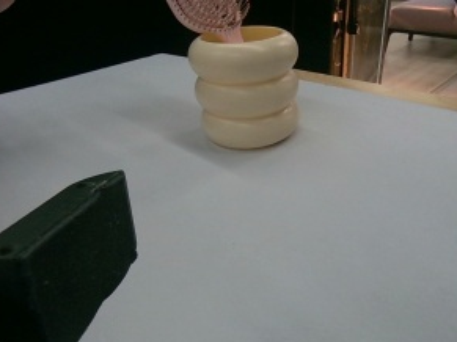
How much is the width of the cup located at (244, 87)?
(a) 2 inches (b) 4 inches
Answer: b
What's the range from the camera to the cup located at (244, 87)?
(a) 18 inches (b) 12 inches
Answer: b
